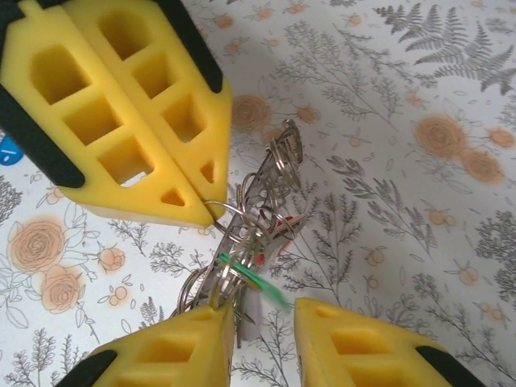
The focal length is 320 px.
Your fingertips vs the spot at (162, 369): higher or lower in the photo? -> higher
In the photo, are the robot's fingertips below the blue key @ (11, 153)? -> yes
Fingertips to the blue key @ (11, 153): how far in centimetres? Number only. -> 27.2
